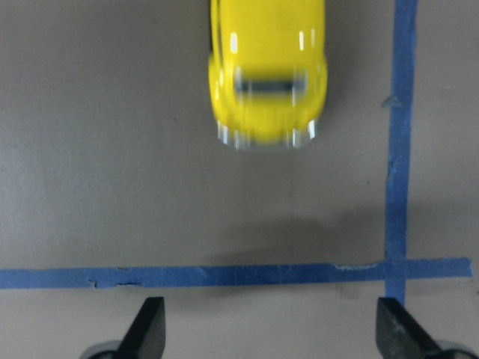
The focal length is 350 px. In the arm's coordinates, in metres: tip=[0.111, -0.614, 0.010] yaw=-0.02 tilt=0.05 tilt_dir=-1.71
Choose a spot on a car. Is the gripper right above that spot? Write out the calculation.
Car: at (268, 66)
Where the gripper would land: (266, 292)
Gap right in the picture ≈ -0.001 m
Gap up in the picture ≈ 0.103 m
Picture right, in the arm's axes = (cos(yaw), sin(yaw)) = (cos(-0.02), sin(-0.02)) = (1.000, -0.020)
Picture up, in the arm's axes = (-sin(yaw), cos(yaw)) = (0.020, 1.000)
Move = gap right · picture right + gap up · picture up = -0.001 · (1.000, -0.020) + 0.103 · (0.020, 1.000) = (0.001, 0.103) m
Goal = tip + move = (0.111, -0.614) + (0.001, 0.103) = (0.112, -0.511) m
Length of the move = √(0.001² + 0.103²) = 0.103 m
Lined up (within 0.02 m)? 0.103 ≥ 0.02, so no
